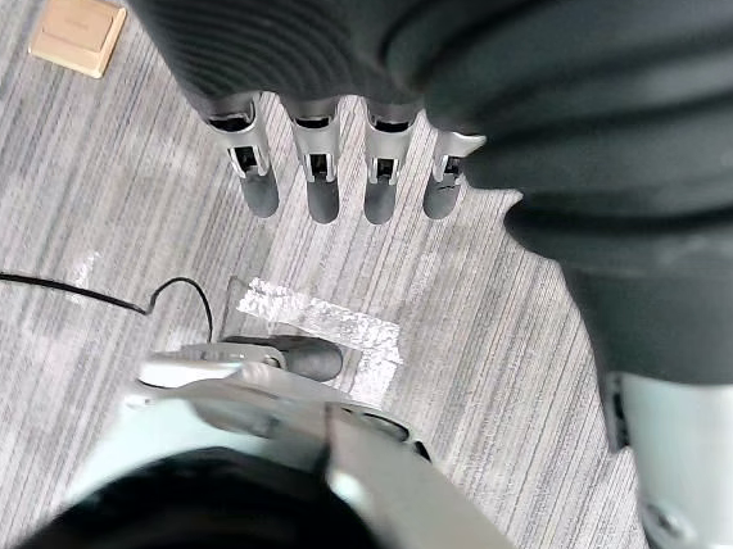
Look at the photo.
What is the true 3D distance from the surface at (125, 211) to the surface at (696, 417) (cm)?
68.3
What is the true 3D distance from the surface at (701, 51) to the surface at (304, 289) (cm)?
58.7
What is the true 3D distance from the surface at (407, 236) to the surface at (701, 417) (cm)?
55.9
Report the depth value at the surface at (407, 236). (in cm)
62.0
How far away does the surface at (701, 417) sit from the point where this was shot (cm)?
6.7
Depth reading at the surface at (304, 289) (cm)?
61.1
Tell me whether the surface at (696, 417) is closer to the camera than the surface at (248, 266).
yes
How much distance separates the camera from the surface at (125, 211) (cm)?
59.0
